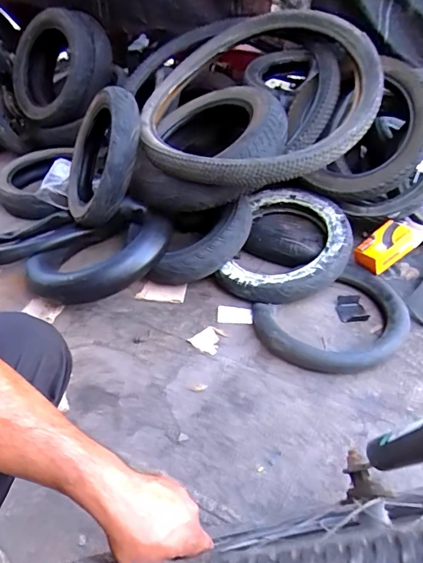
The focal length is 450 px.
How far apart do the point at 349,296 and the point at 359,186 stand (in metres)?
0.283

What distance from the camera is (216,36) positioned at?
1.373 m

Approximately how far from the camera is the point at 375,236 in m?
1.117

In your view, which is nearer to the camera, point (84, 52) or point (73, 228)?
point (73, 228)

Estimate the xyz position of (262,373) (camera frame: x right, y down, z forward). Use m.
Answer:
(0.106, 0.191, 0.921)

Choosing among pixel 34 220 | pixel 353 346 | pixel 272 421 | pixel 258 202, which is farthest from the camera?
pixel 34 220

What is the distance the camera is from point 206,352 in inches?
38.13

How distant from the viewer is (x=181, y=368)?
93.1 cm

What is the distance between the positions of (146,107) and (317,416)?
87.4 centimetres

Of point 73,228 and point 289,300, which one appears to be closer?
point 289,300

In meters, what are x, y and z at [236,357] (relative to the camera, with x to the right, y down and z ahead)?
(0.052, 0.163, 0.951)

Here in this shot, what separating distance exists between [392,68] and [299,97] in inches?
9.55

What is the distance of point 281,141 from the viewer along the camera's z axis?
1.050 meters

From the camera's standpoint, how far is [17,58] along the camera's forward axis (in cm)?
161.9

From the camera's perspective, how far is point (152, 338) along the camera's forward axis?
100.3cm

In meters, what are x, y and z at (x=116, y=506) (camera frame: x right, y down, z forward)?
(-0.086, 0.204, 0.395)

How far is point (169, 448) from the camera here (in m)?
0.801

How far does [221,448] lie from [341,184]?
721 mm

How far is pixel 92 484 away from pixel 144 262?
2.256 ft

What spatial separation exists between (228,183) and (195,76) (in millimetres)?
529

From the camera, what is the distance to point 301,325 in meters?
1.019

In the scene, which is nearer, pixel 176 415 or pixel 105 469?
pixel 105 469

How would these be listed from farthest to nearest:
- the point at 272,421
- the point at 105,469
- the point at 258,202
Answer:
1. the point at 258,202
2. the point at 272,421
3. the point at 105,469
